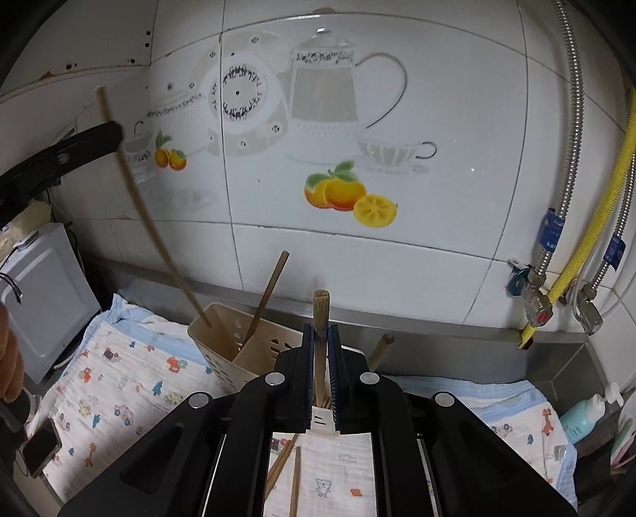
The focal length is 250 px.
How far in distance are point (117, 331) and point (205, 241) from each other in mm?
340

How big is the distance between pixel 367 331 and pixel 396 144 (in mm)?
231

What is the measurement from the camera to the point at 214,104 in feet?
0.703

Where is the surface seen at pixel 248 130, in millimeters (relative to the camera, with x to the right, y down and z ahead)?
(-75, -152, 228)

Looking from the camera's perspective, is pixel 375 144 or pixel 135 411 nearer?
pixel 375 144

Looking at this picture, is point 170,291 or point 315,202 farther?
point 170,291

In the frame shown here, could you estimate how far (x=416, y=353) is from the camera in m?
0.319

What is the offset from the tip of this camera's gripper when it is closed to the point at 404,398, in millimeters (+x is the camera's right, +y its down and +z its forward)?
(25, 2, -65)

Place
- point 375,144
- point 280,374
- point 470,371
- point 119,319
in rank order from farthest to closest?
point 119,319 → point 470,371 → point 375,144 → point 280,374

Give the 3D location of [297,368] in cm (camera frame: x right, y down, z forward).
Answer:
(-0.7, 3.6, 8.4)

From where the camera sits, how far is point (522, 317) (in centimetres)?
27.0

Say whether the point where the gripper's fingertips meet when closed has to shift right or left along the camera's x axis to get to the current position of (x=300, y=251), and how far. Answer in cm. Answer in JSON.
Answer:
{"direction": "left", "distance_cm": 2.2}

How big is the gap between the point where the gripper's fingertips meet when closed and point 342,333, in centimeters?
20.8

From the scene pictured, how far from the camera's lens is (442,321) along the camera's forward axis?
12.16 inches

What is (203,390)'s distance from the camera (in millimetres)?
326

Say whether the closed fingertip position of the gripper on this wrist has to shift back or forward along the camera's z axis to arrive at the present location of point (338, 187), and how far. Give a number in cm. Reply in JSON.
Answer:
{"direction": "forward", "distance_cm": 11.6}

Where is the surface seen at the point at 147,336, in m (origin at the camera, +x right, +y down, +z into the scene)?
(-0.346, 0.135, 0.398)

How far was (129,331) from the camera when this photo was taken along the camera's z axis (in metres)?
0.402

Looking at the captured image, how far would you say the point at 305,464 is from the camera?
0.244 meters

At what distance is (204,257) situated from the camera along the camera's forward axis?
34.7 centimetres

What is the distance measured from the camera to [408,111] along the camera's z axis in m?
0.184

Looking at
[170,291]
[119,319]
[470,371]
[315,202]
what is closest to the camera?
[315,202]

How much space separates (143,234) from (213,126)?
0.251 m

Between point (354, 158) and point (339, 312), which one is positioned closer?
point (354, 158)

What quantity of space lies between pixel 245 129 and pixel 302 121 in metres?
0.066

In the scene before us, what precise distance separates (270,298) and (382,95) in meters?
0.296

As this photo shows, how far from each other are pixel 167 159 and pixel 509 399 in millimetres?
660
